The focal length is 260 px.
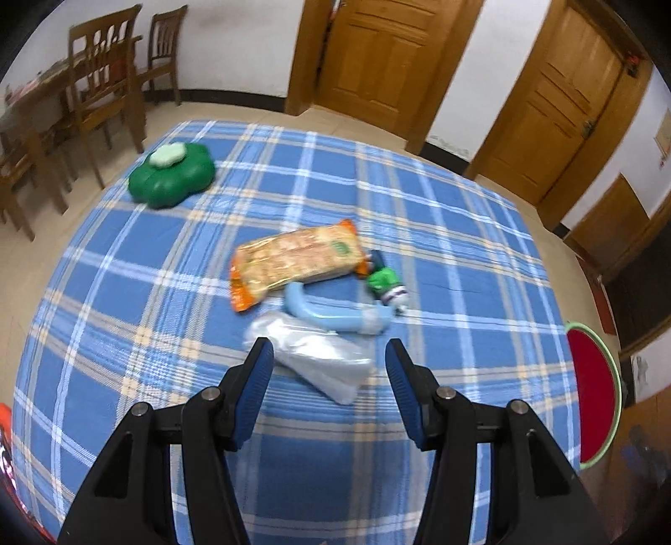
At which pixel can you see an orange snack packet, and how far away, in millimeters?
(294,260), 168 millimeters

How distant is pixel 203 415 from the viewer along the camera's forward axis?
62 millimetres

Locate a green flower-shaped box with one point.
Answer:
(172, 174)

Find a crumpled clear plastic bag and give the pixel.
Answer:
(319, 356)

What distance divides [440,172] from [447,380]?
0.946 feet

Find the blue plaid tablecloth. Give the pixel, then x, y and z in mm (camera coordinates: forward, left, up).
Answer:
(440, 235), at (245, -111, 43)

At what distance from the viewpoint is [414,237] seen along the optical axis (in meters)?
0.235

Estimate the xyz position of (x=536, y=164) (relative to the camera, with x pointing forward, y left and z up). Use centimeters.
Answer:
(141.4, -161.1, 89.4)

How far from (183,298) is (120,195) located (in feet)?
0.527

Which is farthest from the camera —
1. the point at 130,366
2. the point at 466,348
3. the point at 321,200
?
the point at 321,200

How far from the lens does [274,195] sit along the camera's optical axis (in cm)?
22.9

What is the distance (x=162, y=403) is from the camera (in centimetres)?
11.6

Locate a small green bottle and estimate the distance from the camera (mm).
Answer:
(384, 281), 173 mm

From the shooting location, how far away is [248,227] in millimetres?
202

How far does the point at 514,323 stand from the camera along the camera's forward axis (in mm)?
202

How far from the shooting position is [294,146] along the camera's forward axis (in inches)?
11.28

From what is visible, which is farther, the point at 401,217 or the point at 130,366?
the point at 401,217

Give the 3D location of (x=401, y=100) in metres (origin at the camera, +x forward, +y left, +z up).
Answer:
(1.441, -0.480, 1.230)

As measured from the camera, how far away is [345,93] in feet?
5.128

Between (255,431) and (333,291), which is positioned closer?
(255,431)

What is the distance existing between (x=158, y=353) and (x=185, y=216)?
120mm

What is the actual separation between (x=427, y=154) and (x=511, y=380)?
1.691 m
